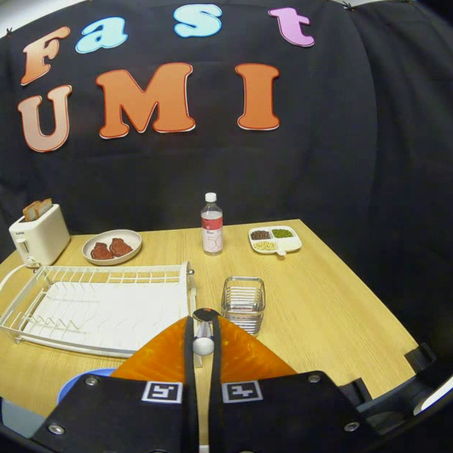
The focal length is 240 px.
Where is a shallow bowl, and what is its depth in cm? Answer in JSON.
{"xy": [112, 245], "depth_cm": 70.2}
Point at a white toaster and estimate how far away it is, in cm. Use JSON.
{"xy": [40, 235], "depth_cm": 57.6}
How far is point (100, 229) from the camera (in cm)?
92.0
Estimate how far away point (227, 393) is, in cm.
6.1
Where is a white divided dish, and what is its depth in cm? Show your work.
Position in the image: (274, 239)
Opposite edges: (249, 241), (302, 241)
Span in the image = 302 - 249 = 53 px
Real span: about 15.7 cm
Depth = focal length * real span / span in the image = 240 * 15.7 / 53 = 71.1 cm
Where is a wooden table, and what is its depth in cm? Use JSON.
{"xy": [310, 299], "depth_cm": 43.4}
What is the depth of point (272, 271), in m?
0.550
